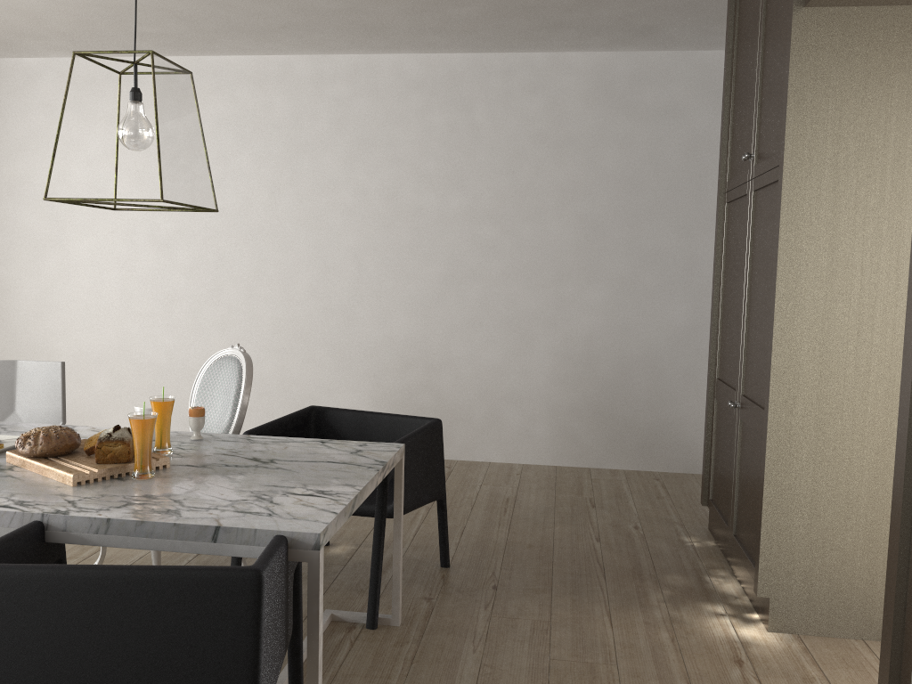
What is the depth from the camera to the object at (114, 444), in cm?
204.3
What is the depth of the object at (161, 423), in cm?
223.6
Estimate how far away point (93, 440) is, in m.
2.07
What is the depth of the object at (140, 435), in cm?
197.8
